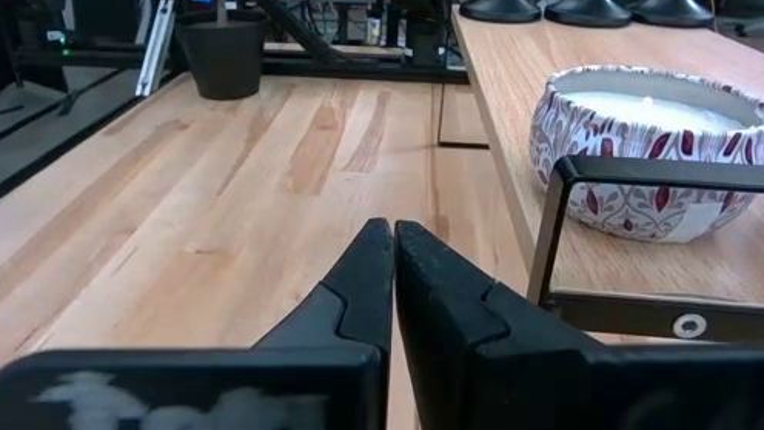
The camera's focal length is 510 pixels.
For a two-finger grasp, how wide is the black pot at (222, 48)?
4 inches.
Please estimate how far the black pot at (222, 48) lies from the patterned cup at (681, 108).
21 inches.
